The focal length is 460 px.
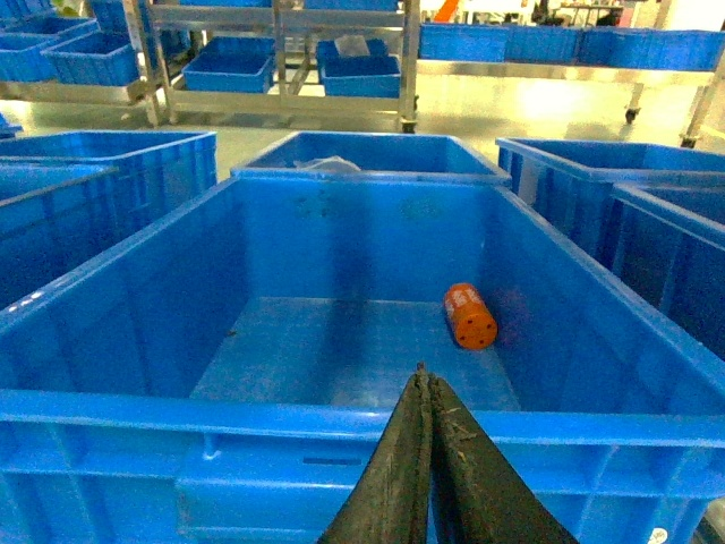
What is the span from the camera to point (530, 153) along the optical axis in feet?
2.49

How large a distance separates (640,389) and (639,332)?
0.03 metres

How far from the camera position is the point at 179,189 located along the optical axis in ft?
2.66

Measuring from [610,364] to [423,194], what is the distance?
0.33m

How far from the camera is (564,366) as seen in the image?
315 millimetres

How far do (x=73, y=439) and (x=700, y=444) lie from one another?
213mm

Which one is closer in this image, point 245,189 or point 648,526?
point 648,526

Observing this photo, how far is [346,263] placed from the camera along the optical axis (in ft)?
1.86

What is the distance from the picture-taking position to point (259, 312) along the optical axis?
0.55 m

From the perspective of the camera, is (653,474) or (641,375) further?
(641,375)

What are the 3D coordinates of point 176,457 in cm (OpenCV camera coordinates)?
(-7.0, 6.3, 16.2)

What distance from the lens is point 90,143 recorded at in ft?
3.21

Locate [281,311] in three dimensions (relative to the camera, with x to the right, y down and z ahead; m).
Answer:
(-0.108, 0.035, 0.555)

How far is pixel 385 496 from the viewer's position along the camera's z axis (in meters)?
0.06

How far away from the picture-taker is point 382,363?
47.1 cm

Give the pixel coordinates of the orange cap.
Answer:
[470, 316]

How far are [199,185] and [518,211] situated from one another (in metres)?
0.67

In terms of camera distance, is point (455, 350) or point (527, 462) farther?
point (455, 350)
